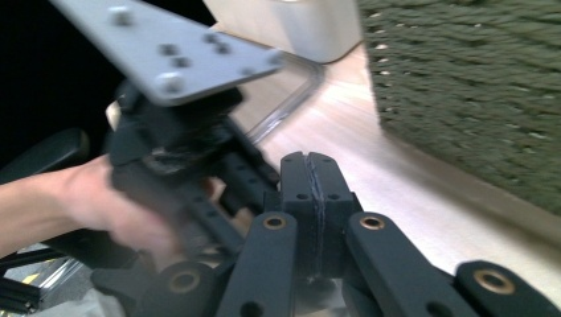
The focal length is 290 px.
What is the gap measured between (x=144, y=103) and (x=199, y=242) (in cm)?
6.6

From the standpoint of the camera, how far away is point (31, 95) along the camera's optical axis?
3.076 feet

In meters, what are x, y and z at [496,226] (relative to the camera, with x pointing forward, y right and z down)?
(0.150, 0.115, 0.037)

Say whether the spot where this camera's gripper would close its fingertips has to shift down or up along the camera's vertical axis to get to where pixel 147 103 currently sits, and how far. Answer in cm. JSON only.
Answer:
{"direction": "up", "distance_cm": 2.9}

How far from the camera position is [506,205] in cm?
15.5

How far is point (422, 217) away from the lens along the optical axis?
6.64 inches

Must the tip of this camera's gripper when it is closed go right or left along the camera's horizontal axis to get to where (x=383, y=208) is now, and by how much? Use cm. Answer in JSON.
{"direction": "right", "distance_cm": 5.7}

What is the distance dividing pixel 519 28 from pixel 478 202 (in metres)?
0.097

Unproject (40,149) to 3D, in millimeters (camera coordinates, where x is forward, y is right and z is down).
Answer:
(402, -338, -10)

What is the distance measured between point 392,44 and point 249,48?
0.261ft

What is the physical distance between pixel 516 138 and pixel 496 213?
0.046m

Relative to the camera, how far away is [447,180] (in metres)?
0.176

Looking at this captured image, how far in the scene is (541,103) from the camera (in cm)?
11.3

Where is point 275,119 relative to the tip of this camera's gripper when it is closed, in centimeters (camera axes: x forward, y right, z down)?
(16.5, -1.3, -4.3)

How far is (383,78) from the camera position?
0.179m

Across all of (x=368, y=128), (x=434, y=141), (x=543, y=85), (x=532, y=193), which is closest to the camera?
(x=543, y=85)

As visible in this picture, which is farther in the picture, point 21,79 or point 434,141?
point 21,79

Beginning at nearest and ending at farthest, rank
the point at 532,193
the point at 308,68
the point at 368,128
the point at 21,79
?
the point at 532,193 → the point at 368,128 → the point at 308,68 → the point at 21,79

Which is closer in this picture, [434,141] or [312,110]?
[434,141]

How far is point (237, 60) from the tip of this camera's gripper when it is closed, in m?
0.055

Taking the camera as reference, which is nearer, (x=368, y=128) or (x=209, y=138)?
(x=209, y=138)

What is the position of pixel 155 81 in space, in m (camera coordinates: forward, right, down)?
(0.100, -0.043, -0.027)

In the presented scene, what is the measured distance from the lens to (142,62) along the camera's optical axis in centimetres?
10.1

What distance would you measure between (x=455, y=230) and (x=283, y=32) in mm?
252

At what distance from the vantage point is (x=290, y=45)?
0.323m

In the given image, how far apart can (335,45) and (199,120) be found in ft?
0.686

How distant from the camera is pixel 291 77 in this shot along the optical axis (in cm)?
30.8
